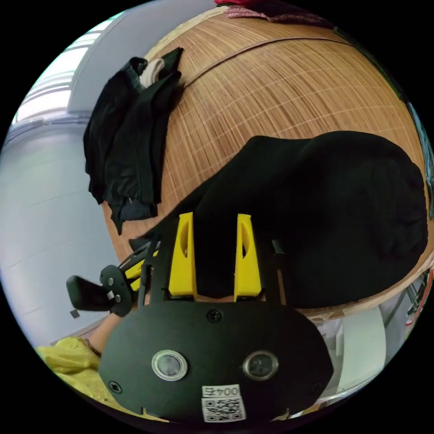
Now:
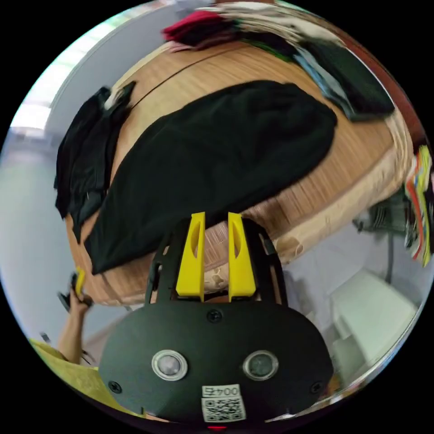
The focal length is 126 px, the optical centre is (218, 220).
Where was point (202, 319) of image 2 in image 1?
on the gripper
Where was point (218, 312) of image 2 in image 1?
on the gripper
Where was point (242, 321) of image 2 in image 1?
on the gripper
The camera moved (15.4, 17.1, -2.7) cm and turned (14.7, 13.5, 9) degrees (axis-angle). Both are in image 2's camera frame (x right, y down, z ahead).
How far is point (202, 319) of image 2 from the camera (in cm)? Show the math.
Same point in image 1: it moves with the camera, so can't triangulate
Depth ≈ 4.3 cm
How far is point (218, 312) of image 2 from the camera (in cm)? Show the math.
Same point in image 1: it moves with the camera, so can't triangulate
Depth ≈ 4.6 cm
